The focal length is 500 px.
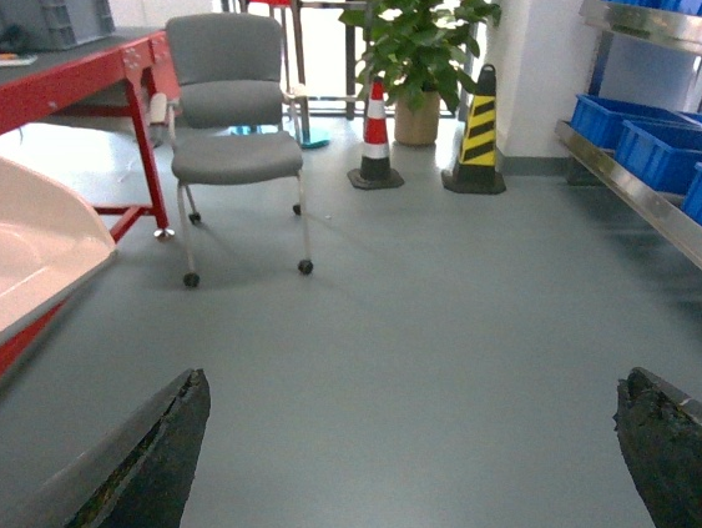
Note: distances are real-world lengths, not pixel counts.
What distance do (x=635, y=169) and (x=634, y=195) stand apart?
0.13 meters

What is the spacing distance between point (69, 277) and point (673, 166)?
6.697 ft

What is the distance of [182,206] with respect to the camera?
189.4 cm

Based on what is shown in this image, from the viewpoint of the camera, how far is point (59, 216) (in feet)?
0.99

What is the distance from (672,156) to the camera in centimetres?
176.8

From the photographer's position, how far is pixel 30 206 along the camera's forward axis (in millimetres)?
306

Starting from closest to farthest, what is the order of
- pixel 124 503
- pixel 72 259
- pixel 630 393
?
pixel 124 503 → pixel 630 393 → pixel 72 259

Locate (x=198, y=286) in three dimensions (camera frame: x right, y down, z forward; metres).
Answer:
(-0.593, 0.088, 1.967)

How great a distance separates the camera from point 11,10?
1723 mm

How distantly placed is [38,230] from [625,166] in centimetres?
222.5

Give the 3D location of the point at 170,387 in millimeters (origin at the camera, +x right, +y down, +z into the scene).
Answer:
(-33, 23, 91)

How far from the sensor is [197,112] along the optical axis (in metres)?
2.03

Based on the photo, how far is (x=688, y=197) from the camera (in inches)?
65.95

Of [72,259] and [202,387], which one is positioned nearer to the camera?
[202,387]

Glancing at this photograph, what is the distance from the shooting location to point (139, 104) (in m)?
2.01

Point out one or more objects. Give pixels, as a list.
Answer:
- grey chair (236, 110)
- potted plant (423, 35)

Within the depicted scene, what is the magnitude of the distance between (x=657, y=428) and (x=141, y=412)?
87mm

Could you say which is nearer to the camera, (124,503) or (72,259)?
(124,503)
